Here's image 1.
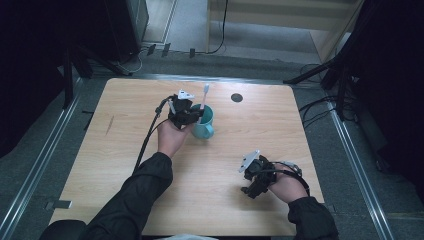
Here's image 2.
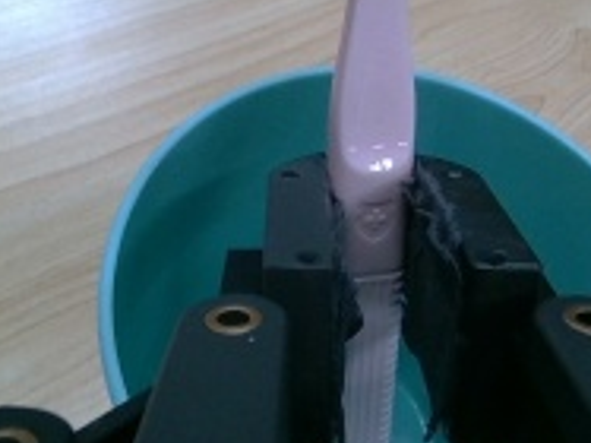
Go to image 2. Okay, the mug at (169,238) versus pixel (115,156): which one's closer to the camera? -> The mug at (169,238)
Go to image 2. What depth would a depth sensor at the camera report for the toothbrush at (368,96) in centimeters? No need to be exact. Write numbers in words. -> Nine centimetres
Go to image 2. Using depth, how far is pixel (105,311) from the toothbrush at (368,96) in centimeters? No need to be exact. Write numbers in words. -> Four centimetres
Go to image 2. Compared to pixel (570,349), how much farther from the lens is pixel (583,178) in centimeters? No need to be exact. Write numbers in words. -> Five centimetres
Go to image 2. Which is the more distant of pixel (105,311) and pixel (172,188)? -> Pixel (172,188)
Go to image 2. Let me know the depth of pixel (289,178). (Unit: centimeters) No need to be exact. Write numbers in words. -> Ten centimetres
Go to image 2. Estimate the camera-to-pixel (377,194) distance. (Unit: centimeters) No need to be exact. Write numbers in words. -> Nine centimetres
